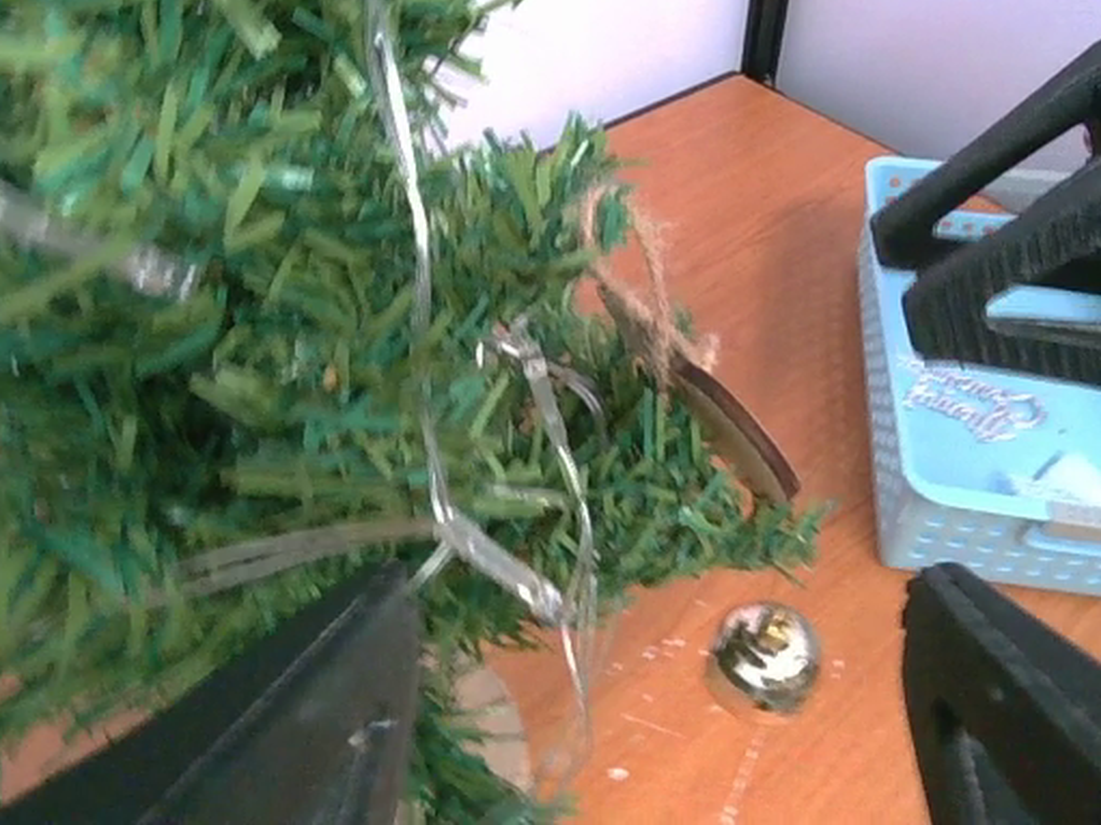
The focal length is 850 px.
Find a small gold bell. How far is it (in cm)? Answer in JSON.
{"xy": [765, 658], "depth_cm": 26.1}
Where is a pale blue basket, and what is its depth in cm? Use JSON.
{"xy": [966, 436], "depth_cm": 51.4}
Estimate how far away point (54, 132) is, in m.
0.089
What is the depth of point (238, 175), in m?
0.108
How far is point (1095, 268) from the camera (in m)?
0.208
